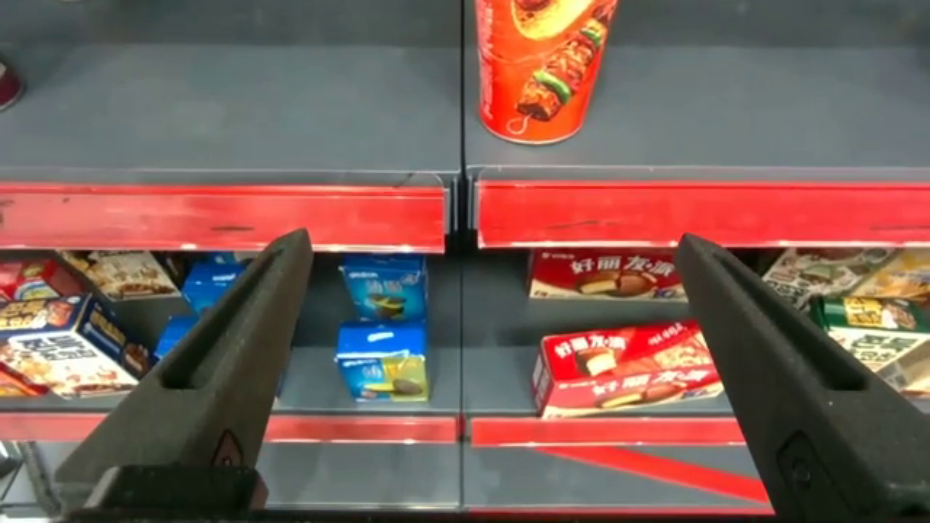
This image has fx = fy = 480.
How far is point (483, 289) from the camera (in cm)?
69.9
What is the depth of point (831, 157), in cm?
29.2
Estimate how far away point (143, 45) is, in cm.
35.9
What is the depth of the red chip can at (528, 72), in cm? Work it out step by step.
Actual size ≈ 6.7 cm
Opposite edges: (481, 72), (597, 72)
Size in pixels = 597 - 481 = 116 px
Distance = focal length * actual size / size in pixels = 480 * 6.7 / 116 = 27.7 cm
